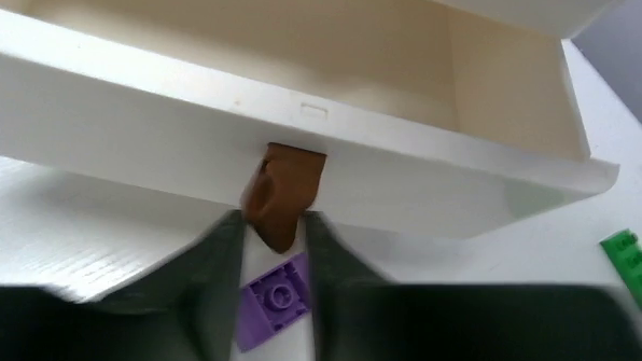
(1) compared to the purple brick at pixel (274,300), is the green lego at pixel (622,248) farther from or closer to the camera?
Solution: farther
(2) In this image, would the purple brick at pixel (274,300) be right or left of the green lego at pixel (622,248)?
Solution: left
